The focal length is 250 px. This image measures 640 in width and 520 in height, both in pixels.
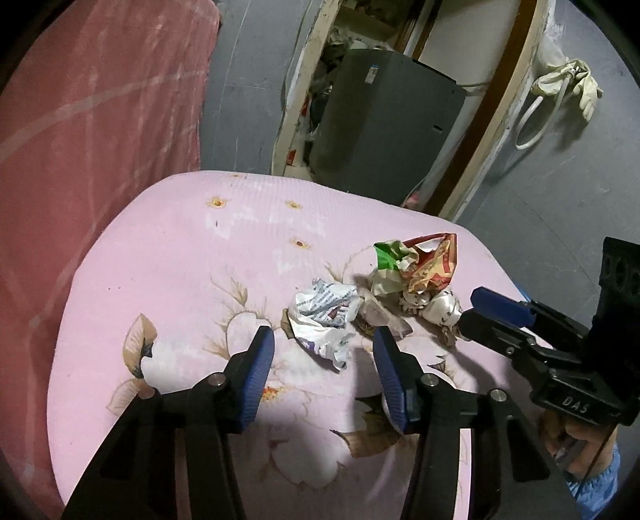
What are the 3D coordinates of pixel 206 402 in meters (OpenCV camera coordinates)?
(-0.036, 0.041, 0.062)

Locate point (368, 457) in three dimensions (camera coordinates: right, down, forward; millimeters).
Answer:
(21, 84, 85)

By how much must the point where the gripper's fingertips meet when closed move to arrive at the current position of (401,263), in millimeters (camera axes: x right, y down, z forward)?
(51, -39, 21)

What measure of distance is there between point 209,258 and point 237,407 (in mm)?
100

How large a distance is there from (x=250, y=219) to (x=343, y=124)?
111.7cm

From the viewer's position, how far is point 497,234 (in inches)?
31.40

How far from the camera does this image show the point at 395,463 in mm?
84

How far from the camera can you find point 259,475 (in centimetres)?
6.9

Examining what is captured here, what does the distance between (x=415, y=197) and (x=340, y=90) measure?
711 millimetres

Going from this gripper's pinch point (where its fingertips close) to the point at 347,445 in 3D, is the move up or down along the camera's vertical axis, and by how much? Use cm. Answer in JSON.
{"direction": "down", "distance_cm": 4.3}

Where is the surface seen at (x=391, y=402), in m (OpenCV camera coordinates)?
(0.027, 0.051, 0.082)

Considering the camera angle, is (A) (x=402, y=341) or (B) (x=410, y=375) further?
(A) (x=402, y=341)

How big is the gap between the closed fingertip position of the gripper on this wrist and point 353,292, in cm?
3.0

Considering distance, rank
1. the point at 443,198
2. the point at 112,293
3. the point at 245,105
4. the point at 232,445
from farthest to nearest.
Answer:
1. the point at 443,198
2. the point at 245,105
3. the point at 112,293
4. the point at 232,445

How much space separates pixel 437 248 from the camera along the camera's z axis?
15.5cm

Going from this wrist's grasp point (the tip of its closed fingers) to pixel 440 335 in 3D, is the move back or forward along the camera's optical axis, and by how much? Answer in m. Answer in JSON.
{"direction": "forward", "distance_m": 0.027}

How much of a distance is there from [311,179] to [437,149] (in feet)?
2.489

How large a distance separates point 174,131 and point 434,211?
992mm

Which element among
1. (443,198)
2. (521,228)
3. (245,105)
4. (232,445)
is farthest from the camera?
(443,198)

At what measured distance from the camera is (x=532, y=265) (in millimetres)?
642

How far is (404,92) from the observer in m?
0.802

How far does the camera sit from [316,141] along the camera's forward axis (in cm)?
135.2

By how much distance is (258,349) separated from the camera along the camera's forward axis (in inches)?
3.73

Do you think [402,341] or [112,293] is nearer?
[112,293]

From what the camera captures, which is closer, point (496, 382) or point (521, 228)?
point (496, 382)

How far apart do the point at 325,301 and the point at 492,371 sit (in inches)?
5.54

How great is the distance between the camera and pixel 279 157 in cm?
60.6
